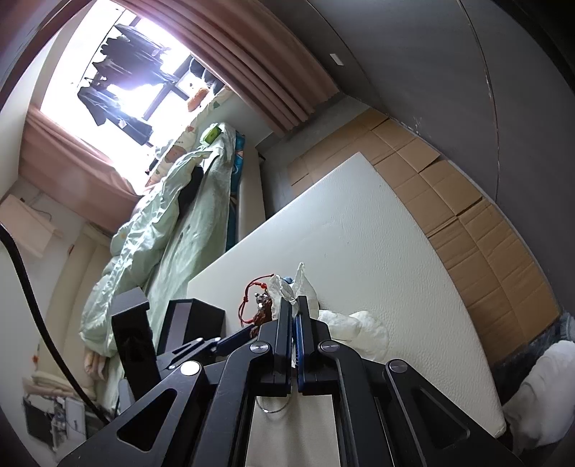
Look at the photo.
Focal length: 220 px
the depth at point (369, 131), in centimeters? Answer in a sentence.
The z-distance from the camera to point (369, 131) is 99.7cm.
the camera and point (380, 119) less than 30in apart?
No.
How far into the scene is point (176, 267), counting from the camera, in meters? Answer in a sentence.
Point (176, 267) sits 0.580m from the camera.
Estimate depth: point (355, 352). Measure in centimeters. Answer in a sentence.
The camera sees point (355, 352) at a depth of 7.0cm.
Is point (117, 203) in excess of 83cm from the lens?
Yes.
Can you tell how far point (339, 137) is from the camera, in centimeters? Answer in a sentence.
Point (339, 137) sits 115.0cm from the camera.
